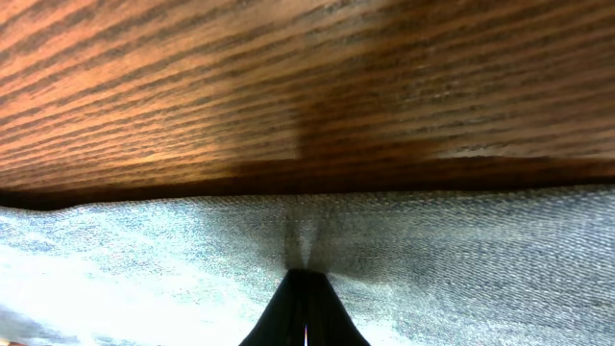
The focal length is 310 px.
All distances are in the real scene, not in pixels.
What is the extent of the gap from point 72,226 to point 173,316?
67 millimetres

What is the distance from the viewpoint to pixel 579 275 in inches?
2.52

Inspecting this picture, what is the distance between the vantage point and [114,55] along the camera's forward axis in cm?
6.1

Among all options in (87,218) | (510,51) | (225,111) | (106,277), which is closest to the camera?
(510,51)

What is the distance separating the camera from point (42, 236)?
0.12m

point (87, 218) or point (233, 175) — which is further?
point (87, 218)

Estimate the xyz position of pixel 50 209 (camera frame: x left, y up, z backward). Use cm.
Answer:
(9.7, -1.4, -11.8)

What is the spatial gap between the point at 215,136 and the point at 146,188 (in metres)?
0.04

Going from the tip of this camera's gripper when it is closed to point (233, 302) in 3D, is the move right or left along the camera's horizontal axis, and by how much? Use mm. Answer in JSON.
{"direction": "left", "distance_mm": 27}

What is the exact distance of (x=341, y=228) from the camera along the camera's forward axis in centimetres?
7.3

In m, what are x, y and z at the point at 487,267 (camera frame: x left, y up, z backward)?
(-0.041, -0.022, -0.070)

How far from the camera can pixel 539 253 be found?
6.3 centimetres

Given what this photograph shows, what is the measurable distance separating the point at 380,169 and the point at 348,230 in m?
0.02

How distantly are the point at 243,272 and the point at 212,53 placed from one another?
0.07 meters

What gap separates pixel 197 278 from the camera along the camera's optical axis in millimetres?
110

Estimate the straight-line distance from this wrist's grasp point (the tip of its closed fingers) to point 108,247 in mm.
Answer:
73

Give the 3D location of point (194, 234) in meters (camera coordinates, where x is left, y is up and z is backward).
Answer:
(0.032, -0.018, -0.090)

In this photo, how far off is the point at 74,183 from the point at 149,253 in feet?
0.11

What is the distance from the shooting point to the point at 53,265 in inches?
5.62

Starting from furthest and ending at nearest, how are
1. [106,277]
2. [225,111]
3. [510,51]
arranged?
[106,277]
[225,111]
[510,51]

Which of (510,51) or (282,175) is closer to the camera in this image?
(510,51)

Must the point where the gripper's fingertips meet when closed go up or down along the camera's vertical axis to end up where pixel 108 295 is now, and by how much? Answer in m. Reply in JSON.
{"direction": "down", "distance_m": 0.026}

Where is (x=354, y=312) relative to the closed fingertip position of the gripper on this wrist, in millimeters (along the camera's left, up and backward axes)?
(-16, -11, -6)

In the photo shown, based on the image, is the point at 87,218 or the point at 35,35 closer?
the point at 35,35

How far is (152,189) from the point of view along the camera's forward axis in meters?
0.09

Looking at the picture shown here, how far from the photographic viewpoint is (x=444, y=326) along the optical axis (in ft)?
0.30

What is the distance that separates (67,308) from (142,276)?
11.7cm
